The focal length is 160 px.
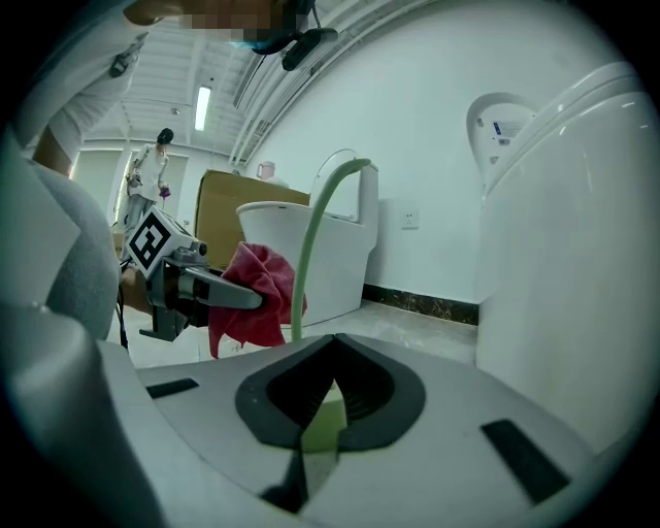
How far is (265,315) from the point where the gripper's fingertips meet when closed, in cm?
11.4

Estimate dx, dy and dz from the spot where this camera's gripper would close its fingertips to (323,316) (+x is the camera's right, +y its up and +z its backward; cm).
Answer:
(-2.4, -16.9, -47.6)

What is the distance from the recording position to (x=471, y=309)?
494mm

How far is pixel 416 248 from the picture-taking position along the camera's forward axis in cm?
68.9

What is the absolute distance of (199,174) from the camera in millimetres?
2887

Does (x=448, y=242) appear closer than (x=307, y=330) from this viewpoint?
No

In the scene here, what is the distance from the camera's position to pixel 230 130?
258.4 centimetres

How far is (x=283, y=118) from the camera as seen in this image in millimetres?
2017

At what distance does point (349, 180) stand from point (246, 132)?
10.976 feet

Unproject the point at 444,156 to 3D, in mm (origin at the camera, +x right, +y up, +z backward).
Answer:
(533, 483, -552)

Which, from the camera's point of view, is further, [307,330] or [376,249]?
[376,249]

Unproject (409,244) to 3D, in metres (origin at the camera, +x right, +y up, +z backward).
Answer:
(0.385, 0.069, -0.711)

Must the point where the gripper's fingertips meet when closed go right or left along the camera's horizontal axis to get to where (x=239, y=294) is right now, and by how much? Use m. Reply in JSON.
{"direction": "left", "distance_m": 0.100}

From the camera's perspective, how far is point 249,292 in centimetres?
17.2

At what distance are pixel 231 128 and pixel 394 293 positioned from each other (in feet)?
14.595

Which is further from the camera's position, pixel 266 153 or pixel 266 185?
pixel 266 153

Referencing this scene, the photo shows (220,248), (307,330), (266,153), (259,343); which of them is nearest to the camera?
(259,343)

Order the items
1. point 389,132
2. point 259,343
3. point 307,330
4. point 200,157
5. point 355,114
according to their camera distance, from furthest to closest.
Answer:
point 200,157 > point 355,114 > point 389,132 > point 307,330 > point 259,343

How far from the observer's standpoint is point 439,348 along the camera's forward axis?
378 millimetres

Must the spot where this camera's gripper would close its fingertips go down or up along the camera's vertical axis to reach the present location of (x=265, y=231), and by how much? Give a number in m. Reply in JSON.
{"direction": "up", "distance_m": 0.136}

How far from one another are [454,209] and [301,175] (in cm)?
139.7

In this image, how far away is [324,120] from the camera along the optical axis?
1.218 meters

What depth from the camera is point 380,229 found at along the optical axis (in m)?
0.836

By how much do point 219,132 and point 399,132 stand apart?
4.222 metres

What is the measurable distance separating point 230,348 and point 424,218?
88.9 centimetres

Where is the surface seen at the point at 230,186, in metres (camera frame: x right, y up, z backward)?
(-0.506, 0.367, -0.659)

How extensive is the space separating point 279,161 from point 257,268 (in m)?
2.312
